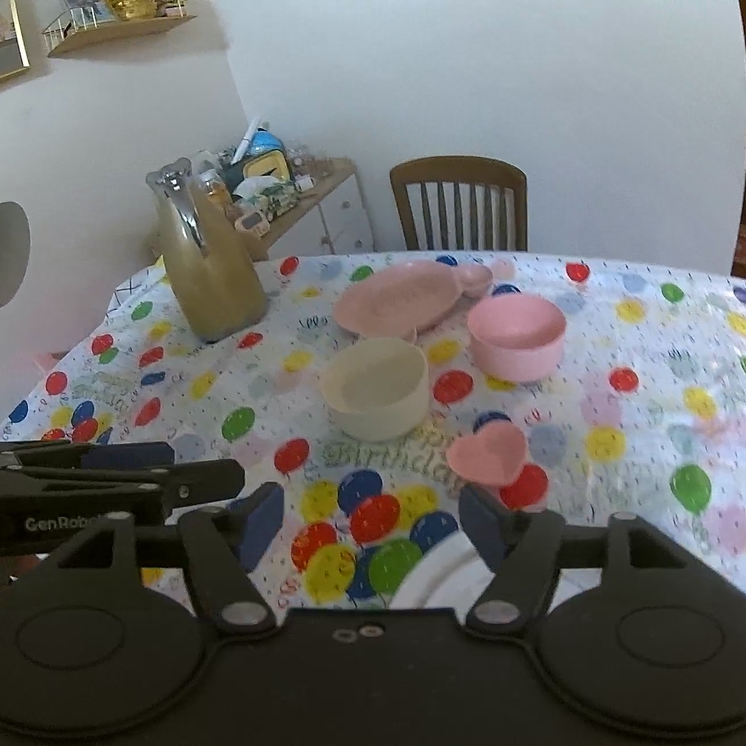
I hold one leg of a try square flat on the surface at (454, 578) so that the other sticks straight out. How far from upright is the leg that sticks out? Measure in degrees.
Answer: 28
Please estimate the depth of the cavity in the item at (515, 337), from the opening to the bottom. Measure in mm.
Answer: 43
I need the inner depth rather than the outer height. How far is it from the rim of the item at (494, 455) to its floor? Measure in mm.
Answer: 17
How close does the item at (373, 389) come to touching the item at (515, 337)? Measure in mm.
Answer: 55
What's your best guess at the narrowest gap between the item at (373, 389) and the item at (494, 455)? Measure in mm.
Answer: 44
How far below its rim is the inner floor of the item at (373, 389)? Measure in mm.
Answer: 40
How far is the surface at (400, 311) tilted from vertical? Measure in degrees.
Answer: 88
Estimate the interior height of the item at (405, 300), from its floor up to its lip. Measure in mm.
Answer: 22
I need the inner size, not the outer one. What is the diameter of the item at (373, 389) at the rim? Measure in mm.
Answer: 104
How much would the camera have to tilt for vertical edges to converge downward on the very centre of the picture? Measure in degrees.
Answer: 50
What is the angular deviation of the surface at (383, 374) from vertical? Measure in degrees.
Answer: 48
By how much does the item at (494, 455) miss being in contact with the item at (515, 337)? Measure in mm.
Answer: 64
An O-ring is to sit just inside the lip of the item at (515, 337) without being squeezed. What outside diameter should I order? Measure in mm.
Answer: 105
